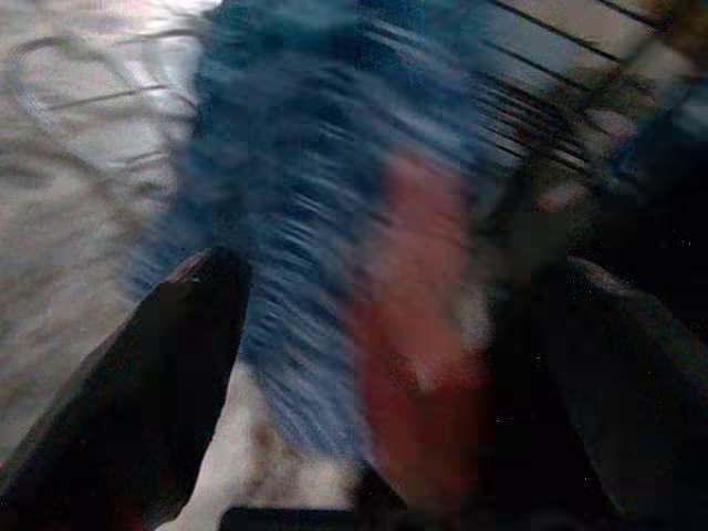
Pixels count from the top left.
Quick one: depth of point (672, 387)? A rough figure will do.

6 centimeters

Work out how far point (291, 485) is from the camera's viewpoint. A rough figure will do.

71 centimeters

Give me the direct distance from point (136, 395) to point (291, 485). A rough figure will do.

74 centimeters

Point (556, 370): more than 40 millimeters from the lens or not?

yes

